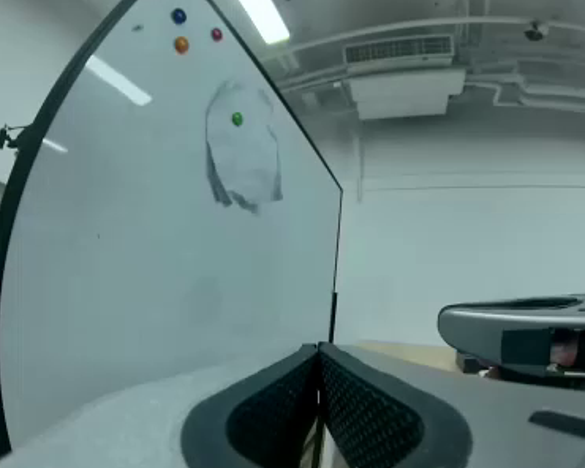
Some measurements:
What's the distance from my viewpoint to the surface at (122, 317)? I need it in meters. 0.309
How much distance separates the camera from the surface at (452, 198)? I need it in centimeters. 196.3
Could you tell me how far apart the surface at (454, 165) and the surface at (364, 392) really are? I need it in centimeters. 261.9
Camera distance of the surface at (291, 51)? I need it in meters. 1.825
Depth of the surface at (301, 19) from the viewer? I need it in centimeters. 167.5
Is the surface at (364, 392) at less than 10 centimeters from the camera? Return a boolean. true
